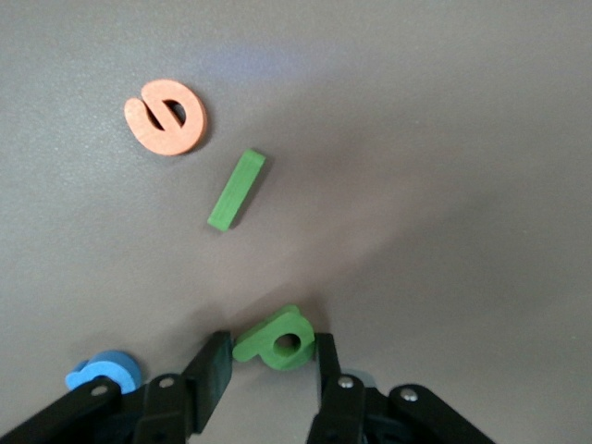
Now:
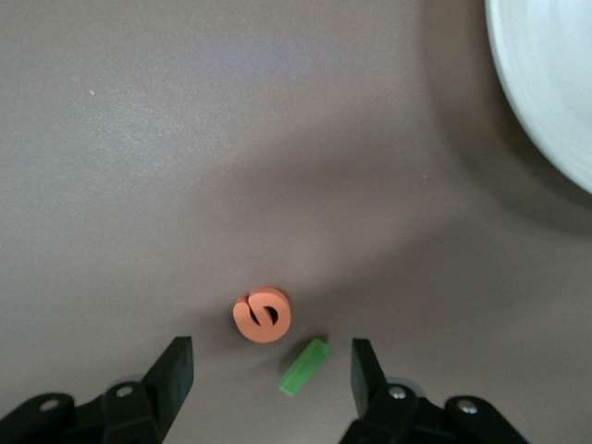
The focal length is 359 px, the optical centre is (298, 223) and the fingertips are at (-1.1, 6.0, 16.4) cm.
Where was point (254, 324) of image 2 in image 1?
[153, 127]
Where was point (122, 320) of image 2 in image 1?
out of view
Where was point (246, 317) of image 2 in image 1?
[142, 118]
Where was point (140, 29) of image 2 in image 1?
out of view
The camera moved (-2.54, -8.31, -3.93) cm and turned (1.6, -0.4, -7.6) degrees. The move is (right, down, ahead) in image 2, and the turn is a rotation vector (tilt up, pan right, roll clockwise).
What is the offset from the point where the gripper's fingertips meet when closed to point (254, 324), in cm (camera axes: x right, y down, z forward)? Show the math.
In image 1: (153, 127)
Lens distortion: small
Without the rotation = (153, 127) rotated by (-1.6, 0.4, 7.6) degrees = (170, 120)
Parallax in y = 120 - 324 = -204 px
Pixels from centre = 120 - 223 = -103 px
Depth = (focal length * move down - pixels from centre * move ahead) / parallax = (359 * (-8.31) - (-103) * (-3.93)) / (-204) = (-2983.29 - 404.79) / (-204) = -3388.08 / (-204) = 16.6 cm
Right of the camera = (x - centre x) * depth / focal length = (254 - 298) * 16.6 / 359 = -2.0 cm
Down from the camera = (y - centre y) * depth / focal length = (324 - 223) * 16.6 / 359 = 4.7 cm
From the fingertips = (right, down, depth) - fingertips = (-2.0, 4.7, 16.6) - (-1.1, 6.0, 16.4) = (-0.9, -1.3, 0.2) cm
Is that point where the fingertips would close? maybe
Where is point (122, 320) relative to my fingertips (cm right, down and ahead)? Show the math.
In image 1: out of view, so can't triangulate
Depth by eye ~ 17.4 cm
Right of the camera = (x - centre x) * depth / focal length = (122 - 298) * 17.4 / 359 = -8.5 cm
Down from the camera = (y - centre y) * depth / focal length = (320 - 223) * 17.4 / 359 = 4.7 cm
From the fingertips = (right, down, depth) - fingertips = (-8.5, 4.7, 17.4) - (-1.1, 6.0, 16.4) = (-7.4, -1.3, 1.0) cm
Is that point where the fingertips would close? no
